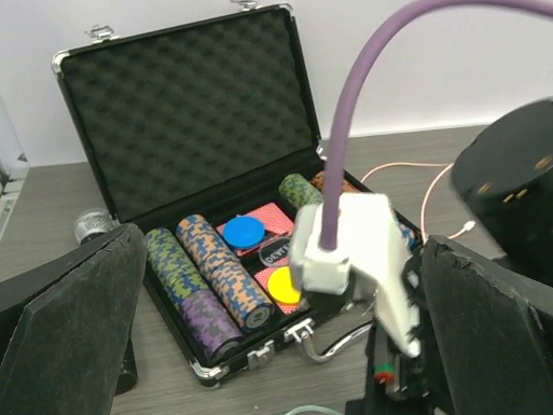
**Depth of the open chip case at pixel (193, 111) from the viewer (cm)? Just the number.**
56.8

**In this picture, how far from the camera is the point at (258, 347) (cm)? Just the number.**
43.5

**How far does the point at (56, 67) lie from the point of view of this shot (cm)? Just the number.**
48.0

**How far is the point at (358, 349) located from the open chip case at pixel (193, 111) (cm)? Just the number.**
33.3

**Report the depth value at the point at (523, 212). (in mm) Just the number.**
159

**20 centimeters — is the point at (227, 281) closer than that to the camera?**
no

